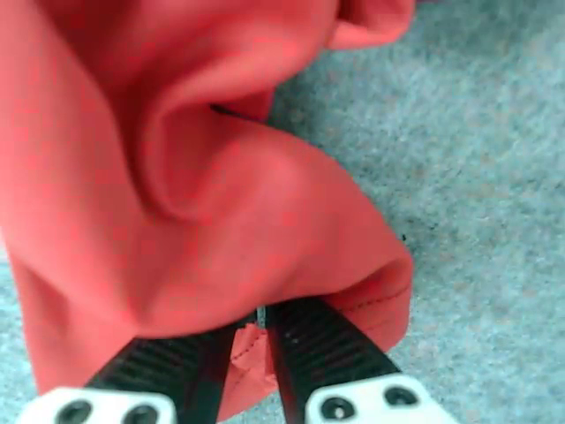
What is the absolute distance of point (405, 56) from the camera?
4.25 inches

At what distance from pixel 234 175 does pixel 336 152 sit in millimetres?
36

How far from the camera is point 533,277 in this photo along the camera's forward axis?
0.435 feet

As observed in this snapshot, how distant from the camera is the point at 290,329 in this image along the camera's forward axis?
0.10 metres

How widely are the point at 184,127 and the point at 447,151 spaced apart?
0.07 metres

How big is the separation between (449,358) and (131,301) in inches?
4.37

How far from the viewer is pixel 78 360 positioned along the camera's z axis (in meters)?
0.13

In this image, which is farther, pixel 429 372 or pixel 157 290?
pixel 429 372

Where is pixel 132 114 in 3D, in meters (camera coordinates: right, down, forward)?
(-0.036, -0.024, 0.096)

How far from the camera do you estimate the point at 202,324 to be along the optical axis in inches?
3.74

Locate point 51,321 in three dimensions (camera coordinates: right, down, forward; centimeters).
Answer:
(-7.0, 3.2, 12.1)

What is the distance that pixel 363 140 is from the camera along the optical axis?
116 mm

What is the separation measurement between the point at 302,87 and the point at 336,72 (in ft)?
0.03

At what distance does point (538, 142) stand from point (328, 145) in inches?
2.40

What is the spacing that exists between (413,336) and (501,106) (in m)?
0.08

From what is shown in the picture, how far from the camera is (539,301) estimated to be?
0.14 meters

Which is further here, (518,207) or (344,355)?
(518,207)

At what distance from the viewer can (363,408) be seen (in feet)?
0.24

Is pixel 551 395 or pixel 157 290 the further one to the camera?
pixel 551 395

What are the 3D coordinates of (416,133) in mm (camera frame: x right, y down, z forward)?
(38, -23, 114)

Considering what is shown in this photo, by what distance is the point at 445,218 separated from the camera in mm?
125
